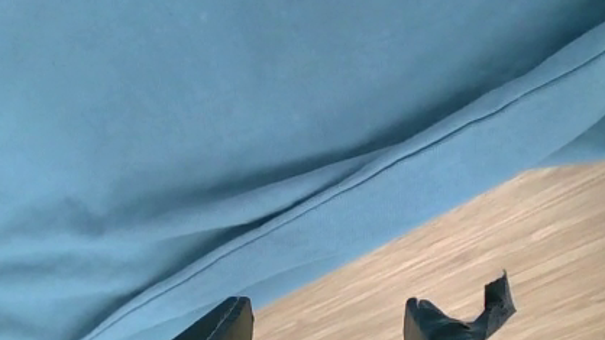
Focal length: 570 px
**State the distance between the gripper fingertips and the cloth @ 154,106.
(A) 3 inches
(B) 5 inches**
B

